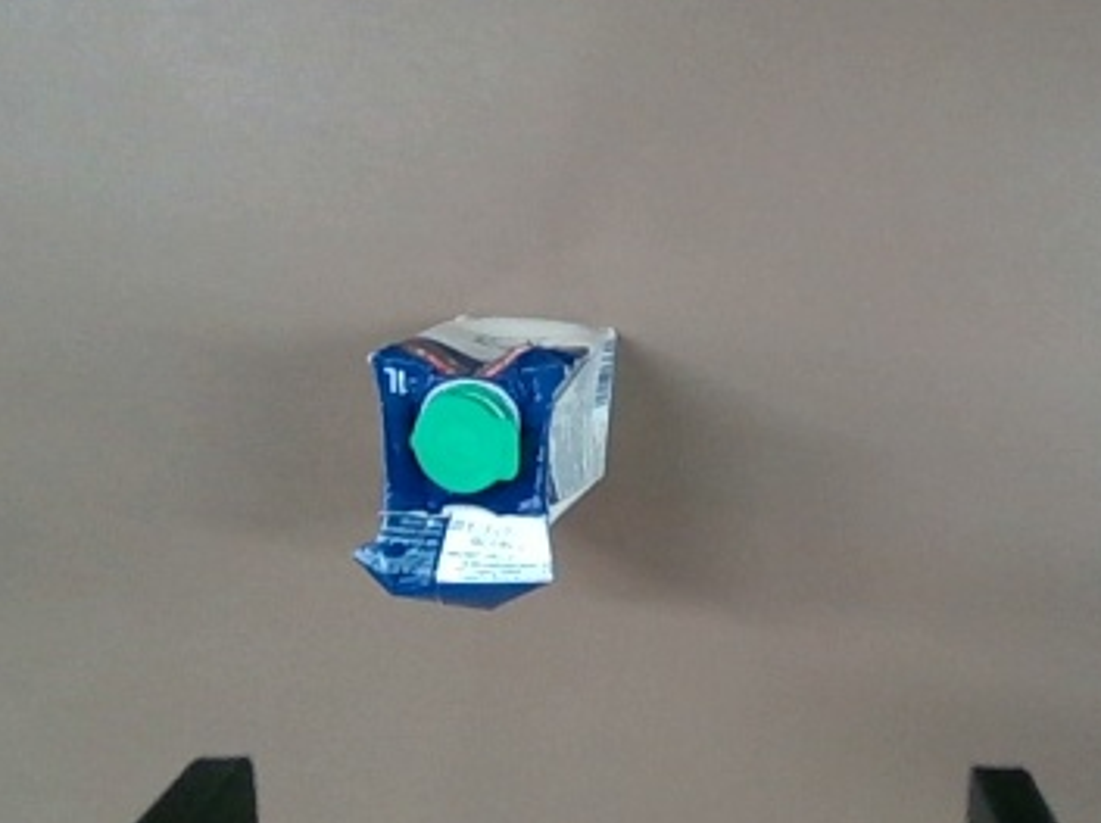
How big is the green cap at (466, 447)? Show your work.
True size ≈ 3.4 cm
Edges: (466, 381), (466, 494)
Size in the image = 494 − 381 = 113 px
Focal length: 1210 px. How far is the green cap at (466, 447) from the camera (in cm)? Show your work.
Distance from the camera = focal length × true size / size in the image = 1210 × 3.4 / 113 = 36.4 cm
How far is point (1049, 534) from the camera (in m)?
0.565
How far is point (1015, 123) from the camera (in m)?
0.549
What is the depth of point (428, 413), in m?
0.362
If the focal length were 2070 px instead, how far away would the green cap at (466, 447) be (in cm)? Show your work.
Distance from the camera = focal length × true size / size in the image = 2070 × 3.4 / 113 = 62.3 cm
